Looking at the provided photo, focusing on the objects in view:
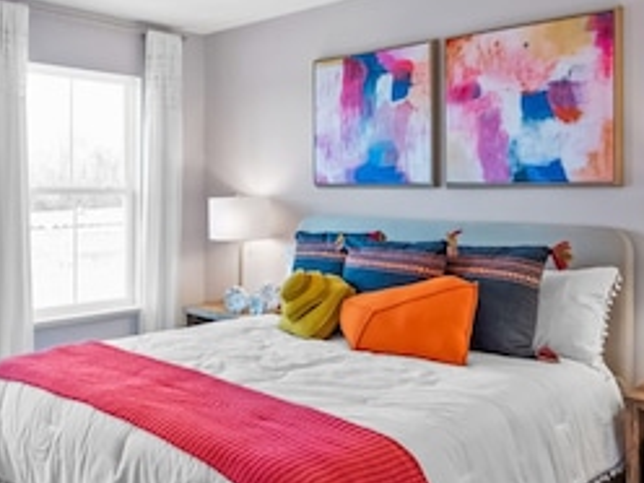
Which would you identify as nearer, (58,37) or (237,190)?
(58,37)

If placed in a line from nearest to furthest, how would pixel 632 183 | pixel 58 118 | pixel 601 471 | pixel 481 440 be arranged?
pixel 481 440 < pixel 601 471 < pixel 632 183 < pixel 58 118

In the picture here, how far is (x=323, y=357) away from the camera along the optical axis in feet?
9.62

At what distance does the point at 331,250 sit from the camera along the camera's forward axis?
3.75 metres

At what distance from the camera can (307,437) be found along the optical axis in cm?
192

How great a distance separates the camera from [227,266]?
487cm

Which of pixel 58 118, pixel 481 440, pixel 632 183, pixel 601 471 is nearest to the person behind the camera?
pixel 481 440

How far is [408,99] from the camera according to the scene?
393 cm

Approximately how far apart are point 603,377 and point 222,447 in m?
1.80

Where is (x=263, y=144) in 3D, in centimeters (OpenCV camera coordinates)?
(-39, -61, 460)

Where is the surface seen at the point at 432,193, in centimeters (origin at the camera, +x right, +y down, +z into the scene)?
(52, -25, 393)

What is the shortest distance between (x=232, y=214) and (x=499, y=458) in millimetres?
2380

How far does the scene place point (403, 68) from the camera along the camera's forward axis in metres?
3.94

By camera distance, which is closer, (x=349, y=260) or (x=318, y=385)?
(x=318, y=385)

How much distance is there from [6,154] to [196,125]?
5.00ft

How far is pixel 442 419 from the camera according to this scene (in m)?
2.21

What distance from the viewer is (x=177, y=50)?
180 inches

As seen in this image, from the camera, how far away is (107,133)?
437 centimetres

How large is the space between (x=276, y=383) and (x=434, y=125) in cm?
185

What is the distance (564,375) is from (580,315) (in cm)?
37

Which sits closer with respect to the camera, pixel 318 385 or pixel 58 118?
pixel 318 385

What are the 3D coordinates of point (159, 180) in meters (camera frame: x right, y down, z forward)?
(-1.03, -0.38, 4.46)

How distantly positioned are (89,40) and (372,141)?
175 centimetres
